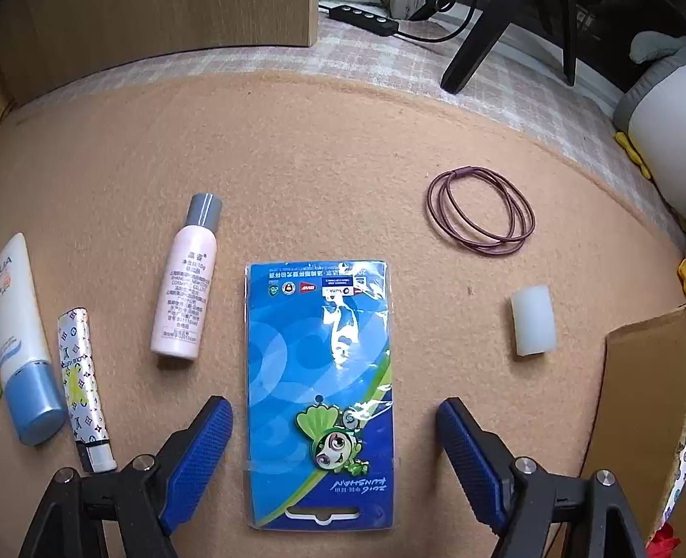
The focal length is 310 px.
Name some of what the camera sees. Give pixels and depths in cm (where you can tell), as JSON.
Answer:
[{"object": "cardboard box", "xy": [651, 411]}, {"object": "blue card", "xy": [319, 396], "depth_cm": 11.2}, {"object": "small white cylinder", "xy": [533, 319], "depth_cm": 12.4}, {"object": "silver tube", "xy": [82, 386], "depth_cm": 10.5}, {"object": "pink bottle", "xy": [184, 281], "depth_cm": 12.0}]

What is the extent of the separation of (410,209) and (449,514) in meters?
0.15

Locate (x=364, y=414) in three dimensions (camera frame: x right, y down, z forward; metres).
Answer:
(0.009, 0.052, 0.111)

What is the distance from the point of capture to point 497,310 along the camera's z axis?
13.5 cm

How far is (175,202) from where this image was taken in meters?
0.15

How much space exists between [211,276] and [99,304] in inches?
2.95

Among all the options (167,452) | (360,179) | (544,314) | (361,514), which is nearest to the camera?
(167,452)

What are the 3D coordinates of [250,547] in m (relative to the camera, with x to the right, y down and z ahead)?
(-0.041, 0.119, 0.095)

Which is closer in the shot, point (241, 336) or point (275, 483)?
point (275, 483)

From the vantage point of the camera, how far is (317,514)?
9.7cm

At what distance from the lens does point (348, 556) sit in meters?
0.10

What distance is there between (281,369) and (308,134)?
0.13 meters

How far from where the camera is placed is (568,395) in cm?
12.1

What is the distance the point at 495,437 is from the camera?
8.2 centimetres

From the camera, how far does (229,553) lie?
0.09 m

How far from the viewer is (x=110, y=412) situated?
11.2cm

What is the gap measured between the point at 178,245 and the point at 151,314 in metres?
0.04

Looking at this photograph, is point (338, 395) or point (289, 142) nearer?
point (338, 395)
